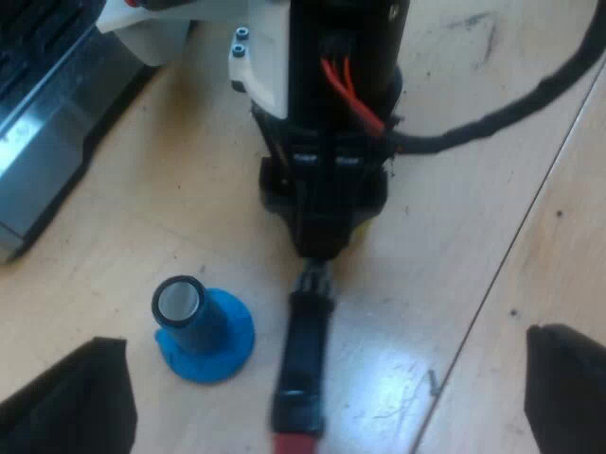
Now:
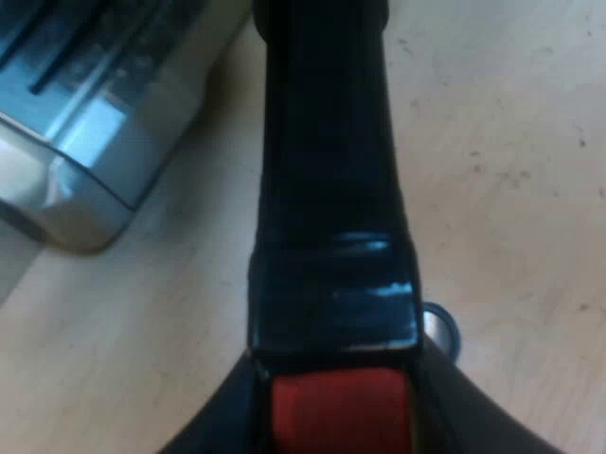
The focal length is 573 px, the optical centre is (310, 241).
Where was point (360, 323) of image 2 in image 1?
moved
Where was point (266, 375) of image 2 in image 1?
on the gripper
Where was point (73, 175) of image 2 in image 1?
out of view
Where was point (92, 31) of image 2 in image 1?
out of view
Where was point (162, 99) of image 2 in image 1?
[38, 157]
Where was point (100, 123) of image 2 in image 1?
out of view
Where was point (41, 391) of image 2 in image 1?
out of view
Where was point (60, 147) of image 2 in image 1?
out of view
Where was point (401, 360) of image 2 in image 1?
on the gripper
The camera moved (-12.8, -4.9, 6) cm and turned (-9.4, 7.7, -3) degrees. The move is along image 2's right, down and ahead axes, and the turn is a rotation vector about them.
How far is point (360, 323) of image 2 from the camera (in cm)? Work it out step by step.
Same point in image 1: it moved, so can't triangulate
Depth ≈ 8.8 cm
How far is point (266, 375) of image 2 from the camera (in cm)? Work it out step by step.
Same point in image 1: it moves with the camera, so can't triangulate
Depth ≈ 8.9 cm
